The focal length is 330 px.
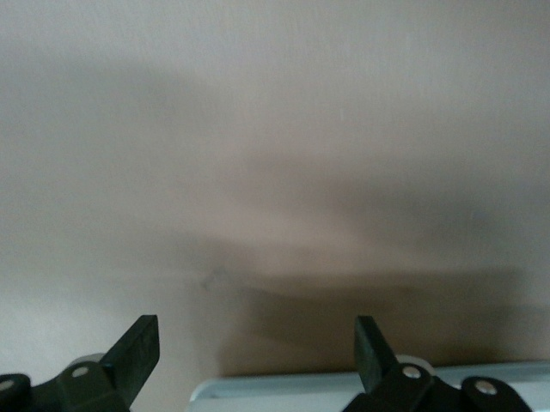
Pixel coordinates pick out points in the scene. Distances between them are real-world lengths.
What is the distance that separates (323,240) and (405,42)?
10.9 centimetres

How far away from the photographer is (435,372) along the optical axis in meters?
0.23

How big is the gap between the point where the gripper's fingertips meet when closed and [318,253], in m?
0.06

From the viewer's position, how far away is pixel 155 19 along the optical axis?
150mm

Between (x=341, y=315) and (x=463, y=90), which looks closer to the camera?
(x=463, y=90)

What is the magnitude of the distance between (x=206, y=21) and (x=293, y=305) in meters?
0.16

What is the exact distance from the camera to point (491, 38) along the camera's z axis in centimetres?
15.5

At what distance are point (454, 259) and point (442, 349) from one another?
7.1cm

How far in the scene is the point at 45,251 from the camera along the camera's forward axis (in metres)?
0.19

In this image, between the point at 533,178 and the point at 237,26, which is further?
the point at 533,178

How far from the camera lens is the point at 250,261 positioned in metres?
0.20

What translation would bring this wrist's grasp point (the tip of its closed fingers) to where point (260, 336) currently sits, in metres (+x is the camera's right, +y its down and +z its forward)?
(-0.001, 0.021, 0.054)

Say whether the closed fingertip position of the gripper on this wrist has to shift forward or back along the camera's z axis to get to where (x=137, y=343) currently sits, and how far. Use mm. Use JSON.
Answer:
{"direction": "back", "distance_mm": 34}

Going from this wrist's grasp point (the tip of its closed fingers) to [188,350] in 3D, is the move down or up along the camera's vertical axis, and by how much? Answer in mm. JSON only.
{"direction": "down", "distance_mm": 32}

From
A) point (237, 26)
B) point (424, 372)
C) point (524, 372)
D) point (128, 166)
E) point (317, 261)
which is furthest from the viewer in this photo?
point (524, 372)

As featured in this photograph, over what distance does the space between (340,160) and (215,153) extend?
0.216 ft

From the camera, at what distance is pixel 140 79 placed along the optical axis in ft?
0.52

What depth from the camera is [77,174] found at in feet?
0.58

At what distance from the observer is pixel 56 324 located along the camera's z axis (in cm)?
21.1

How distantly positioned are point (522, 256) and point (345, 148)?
13.2 centimetres

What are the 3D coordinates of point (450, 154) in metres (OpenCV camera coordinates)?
(0.092, -0.029, 0.176)

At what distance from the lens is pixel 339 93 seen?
0.536 ft

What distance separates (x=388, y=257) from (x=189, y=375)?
0.16 m

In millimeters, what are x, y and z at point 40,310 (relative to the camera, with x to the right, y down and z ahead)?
(-148, 63, 206)

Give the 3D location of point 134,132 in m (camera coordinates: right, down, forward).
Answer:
(-0.073, -0.039, 0.168)

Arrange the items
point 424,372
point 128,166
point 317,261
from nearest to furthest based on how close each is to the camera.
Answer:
point 424,372
point 128,166
point 317,261

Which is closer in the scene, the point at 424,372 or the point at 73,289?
the point at 424,372
